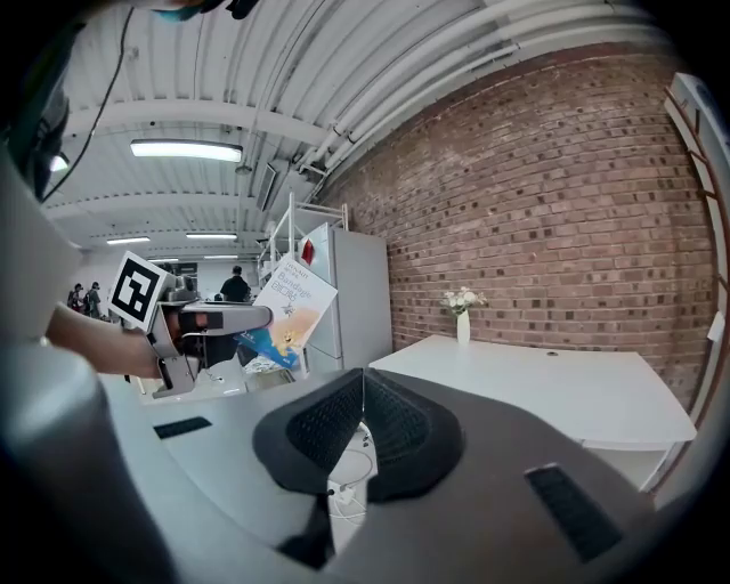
How far away from the viewer does point x=245, y=171 sit? Answer in m. A rough figure will do.
1.5
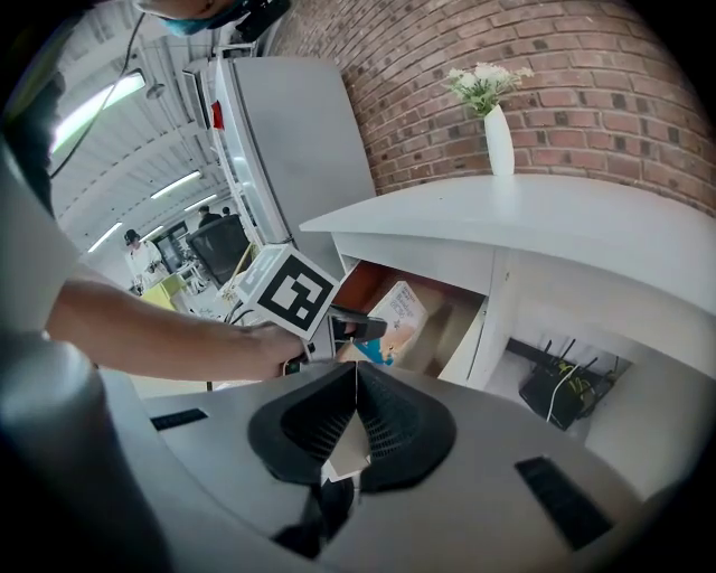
How far away from the viewer does the drawer near x=453, y=319 sit? Answer in m. A rough figure will do.
0.3
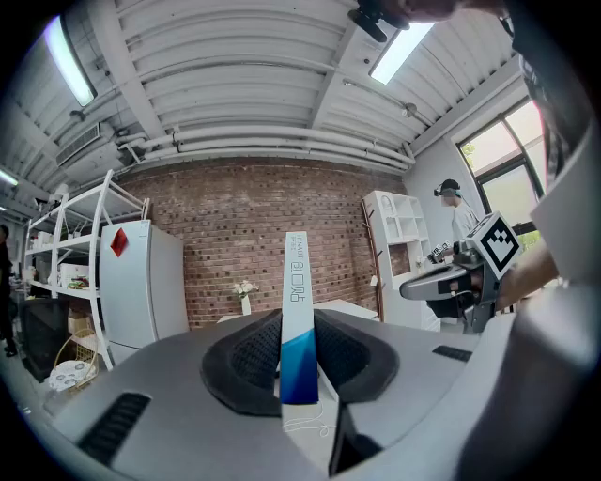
How far away from the viewer does the box near x=296, y=318 sit? Answer in m. A rough figure will do.
0.1
